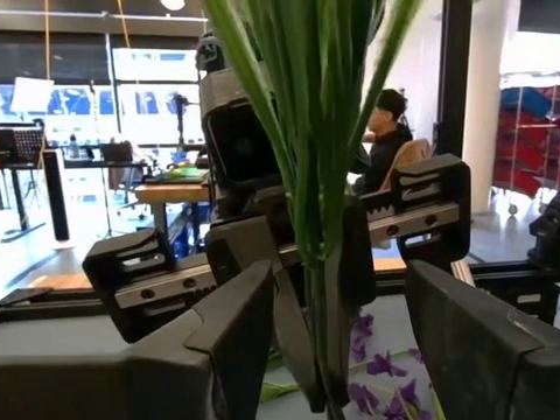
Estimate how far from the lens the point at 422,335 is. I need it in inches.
around 3.6 in

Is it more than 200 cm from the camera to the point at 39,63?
yes

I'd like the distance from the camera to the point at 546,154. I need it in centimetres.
around 400.5 cm

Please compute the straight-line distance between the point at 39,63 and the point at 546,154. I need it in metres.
around 5.467 m

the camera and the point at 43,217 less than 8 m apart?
yes

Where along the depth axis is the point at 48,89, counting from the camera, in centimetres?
around 386.9 cm

